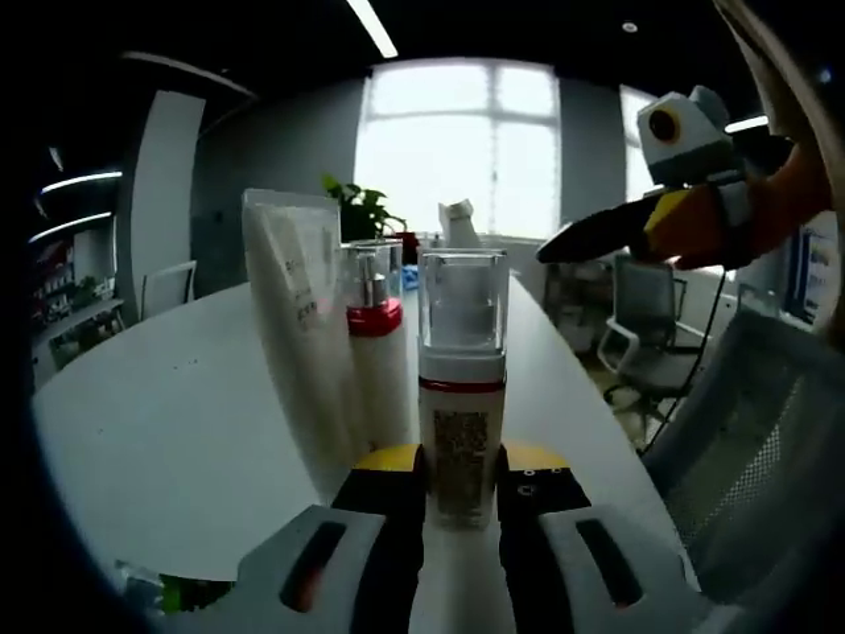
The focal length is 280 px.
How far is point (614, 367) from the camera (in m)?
1.172
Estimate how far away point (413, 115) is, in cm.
188.2
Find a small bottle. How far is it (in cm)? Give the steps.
Pixel: (462, 280)
Endpoints: (420, 388), (505, 388)
Span in the image = 505 - 420 = 85 px
Real span ≈ 2.6 cm
Depth = focal length * real span / span in the image = 280 * 2.6 / 85 = 8.6 cm
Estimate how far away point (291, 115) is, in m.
1.805
